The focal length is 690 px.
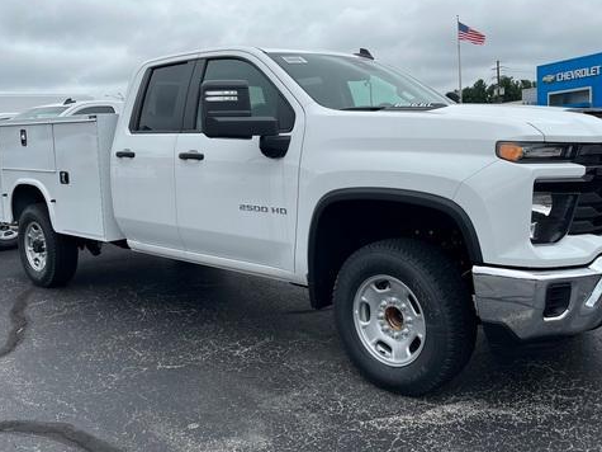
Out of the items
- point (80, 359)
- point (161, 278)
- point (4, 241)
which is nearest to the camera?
point (80, 359)

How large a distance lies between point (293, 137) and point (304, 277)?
85 centimetres

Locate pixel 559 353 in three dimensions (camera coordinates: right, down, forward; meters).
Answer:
(1.68, 0.83, 4.42)

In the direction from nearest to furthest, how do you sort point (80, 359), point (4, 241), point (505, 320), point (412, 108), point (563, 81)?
point (505, 320) < point (412, 108) < point (80, 359) < point (4, 241) < point (563, 81)

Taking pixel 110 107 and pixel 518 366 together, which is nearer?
pixel 518 366

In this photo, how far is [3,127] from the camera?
22.2 feet

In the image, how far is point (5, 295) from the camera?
6690 mm

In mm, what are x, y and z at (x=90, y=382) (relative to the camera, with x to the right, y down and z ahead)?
(-1286, 958, 4328)

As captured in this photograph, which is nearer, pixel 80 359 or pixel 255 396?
pixel 255 396

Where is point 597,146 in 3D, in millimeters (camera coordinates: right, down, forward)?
(1446, -386, 3276)

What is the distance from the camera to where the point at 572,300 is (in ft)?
10.4

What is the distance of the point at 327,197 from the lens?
3.89 m

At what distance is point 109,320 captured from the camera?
18.7ft

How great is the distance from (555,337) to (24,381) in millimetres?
3179

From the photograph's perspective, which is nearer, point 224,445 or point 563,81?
point 224,445

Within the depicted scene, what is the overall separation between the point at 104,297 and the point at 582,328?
4488 millimetres

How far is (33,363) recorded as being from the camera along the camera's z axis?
186 inches

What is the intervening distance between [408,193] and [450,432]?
47.9 inches

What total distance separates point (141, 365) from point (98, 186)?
67.5 inches

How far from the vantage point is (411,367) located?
146 inches

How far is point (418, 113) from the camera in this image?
3.60m

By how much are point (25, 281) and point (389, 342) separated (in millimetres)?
4764

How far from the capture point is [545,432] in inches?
134
